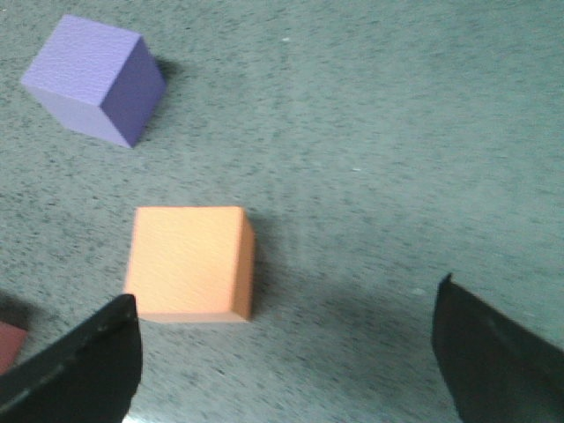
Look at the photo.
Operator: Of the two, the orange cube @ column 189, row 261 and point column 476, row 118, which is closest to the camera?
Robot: The orange cube @ column 189, row 261.
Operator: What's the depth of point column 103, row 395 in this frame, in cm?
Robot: Around 9.3 centimetres.
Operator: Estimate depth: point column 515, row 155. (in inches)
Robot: Around 12.4 inches.
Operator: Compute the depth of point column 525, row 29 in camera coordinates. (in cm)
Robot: Around 35.4 centimetres.
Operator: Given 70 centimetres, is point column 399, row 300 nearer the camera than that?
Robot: Yes.
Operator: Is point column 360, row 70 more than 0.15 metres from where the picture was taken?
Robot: Yes.
